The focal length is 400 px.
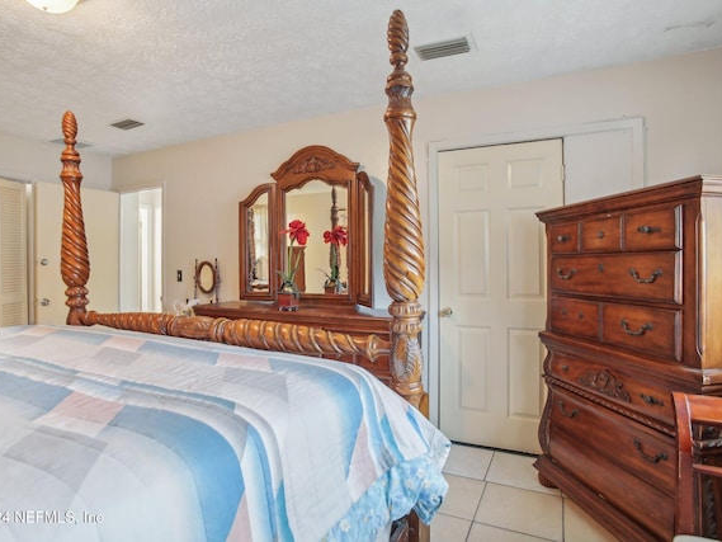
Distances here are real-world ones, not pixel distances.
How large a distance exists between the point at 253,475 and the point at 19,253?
4115 millimetres

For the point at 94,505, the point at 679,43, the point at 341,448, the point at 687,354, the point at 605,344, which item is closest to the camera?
the point at 94,505

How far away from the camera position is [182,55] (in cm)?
231

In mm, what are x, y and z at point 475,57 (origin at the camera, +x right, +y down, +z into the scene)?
(665, -1238, 2301)

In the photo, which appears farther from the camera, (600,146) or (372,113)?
(372,113)

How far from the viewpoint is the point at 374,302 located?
118 inches

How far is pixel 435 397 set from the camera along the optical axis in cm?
284

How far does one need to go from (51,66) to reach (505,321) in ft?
10.6

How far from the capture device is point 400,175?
4.54 ft

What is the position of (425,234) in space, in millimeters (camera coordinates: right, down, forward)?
(470, -266, 2873)

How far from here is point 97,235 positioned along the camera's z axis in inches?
163

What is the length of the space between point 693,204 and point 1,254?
4.80 meters

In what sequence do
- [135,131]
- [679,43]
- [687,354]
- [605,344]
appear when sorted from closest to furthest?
[687,354], [605,344], [679,43], [135,131]

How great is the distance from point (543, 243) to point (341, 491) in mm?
2145

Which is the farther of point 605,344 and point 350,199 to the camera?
point 350,199

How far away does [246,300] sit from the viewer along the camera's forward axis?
3516mm

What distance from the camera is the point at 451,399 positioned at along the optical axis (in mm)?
2813

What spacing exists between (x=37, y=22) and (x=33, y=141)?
7.66ft

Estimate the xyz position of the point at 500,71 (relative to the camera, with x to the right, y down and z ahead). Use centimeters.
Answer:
(87, -124, 246)

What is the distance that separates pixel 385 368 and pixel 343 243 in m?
1.07

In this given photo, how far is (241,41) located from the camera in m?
2.15

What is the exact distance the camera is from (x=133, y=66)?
2436 millimetres

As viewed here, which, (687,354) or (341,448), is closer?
(341,448)
